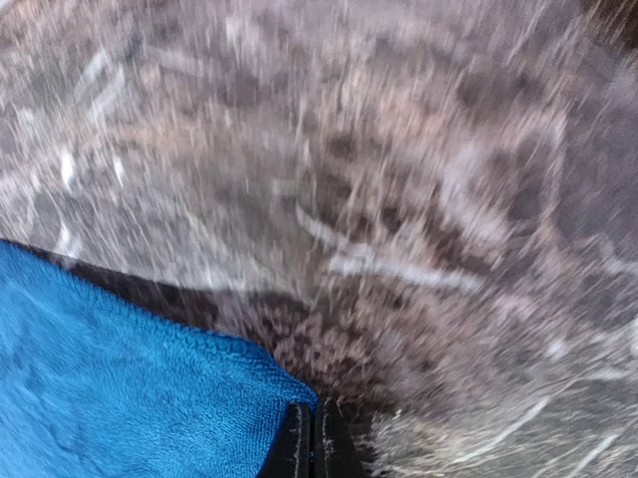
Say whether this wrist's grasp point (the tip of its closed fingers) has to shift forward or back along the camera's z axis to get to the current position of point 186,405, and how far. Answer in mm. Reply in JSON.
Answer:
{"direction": "forward", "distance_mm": 21}

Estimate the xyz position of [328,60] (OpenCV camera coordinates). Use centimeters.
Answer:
(0.6, -5.5, 9.5)

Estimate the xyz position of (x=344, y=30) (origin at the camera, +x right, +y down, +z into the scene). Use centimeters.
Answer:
(1.1, -6.5, 9.3)

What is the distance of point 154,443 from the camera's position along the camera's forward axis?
4.76 inches

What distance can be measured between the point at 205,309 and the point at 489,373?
0.098 meters

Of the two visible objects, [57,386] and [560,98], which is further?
[57,386]

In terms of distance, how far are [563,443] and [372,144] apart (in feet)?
0.452

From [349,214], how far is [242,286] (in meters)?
0.040

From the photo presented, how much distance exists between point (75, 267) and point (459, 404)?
15.6 centimetres

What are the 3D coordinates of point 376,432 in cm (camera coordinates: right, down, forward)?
(2.3, 6.8, 10.5)

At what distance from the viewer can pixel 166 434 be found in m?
0.119

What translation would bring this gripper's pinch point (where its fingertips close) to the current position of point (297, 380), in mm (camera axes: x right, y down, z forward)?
(-4, -5, 13)

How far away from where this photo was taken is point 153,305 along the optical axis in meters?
0.114

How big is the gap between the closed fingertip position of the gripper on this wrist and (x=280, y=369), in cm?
1.9

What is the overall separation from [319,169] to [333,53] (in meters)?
0.037

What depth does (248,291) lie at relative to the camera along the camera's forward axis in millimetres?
107

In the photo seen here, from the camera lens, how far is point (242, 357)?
0.107m

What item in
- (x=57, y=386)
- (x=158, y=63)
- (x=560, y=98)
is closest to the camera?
(x=560, y=98)

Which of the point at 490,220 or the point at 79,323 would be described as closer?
the point at 490,220

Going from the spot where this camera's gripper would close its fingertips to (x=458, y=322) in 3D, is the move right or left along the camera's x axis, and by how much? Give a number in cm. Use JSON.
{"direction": "right", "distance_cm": 4.5}

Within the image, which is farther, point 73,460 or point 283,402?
point 73,460

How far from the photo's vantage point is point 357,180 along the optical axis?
0.097 m

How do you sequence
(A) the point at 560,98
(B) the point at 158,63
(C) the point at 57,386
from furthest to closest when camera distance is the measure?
(C) the point at 57,386
(B) the point at 158,63
(A) the point at 560,98

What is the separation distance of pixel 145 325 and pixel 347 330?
2.87 inches

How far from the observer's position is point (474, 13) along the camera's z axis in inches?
3.33

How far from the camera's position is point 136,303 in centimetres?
11.5

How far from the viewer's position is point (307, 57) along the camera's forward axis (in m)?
0.095
